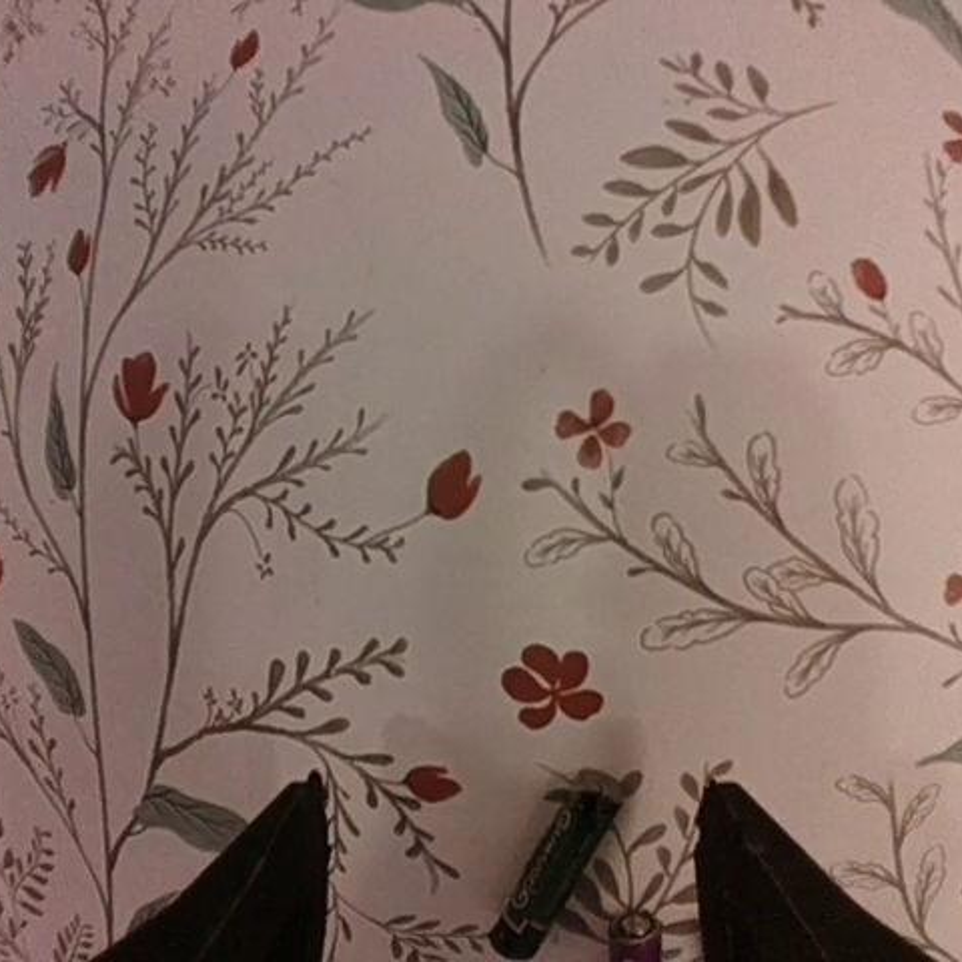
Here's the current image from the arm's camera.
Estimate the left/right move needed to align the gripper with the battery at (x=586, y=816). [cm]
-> 1.3 centimetres to the right
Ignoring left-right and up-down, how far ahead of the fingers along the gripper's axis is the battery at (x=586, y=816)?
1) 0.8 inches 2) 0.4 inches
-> 2) 0.4 inches
